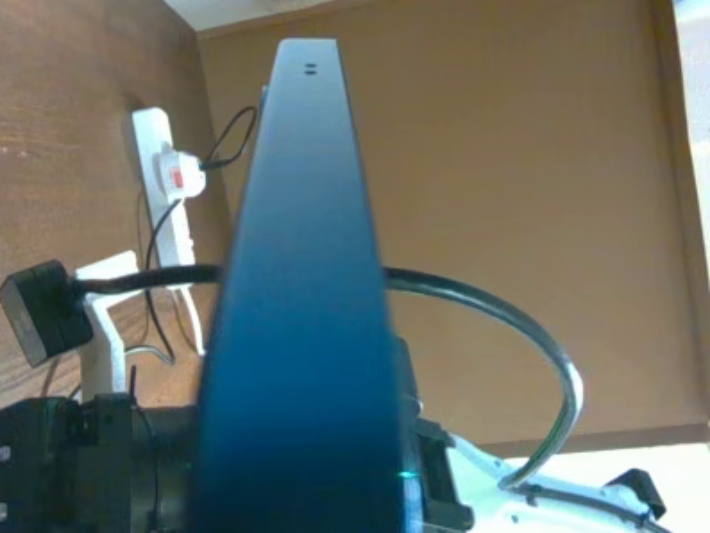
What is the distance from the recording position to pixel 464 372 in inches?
41.27

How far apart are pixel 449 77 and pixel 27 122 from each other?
75.1 centimetres

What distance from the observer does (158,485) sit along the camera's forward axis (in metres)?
0.24

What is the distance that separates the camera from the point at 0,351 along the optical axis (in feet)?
1.12

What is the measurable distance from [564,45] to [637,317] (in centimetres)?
47.8

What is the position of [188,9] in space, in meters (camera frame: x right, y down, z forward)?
(-0.264, -0.407, 0.887)

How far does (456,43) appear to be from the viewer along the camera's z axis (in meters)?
1.00

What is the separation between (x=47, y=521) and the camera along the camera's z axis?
0.688 feet

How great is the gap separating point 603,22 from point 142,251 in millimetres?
844

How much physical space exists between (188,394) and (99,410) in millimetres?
473

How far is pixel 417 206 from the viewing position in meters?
1.03

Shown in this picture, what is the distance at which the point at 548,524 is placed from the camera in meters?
0.36

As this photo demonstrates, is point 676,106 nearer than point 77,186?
No

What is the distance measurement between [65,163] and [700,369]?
103.6 centimetres

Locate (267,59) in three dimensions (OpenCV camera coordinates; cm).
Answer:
(-15.9, -37.1, 102.2)

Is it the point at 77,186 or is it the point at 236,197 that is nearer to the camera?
the point at 77,186

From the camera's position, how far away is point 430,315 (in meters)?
1.04

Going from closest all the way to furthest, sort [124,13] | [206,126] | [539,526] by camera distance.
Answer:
[539,526], [124,13], [206,126]

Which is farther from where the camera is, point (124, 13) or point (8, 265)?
point (124, 13)

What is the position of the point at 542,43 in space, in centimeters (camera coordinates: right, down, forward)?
(31.5, -37.7, 99.2)

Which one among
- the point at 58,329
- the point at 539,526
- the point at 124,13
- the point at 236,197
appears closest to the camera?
the point at 58,329

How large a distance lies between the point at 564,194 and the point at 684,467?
2360 mm

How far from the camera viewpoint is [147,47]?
723 millimetres
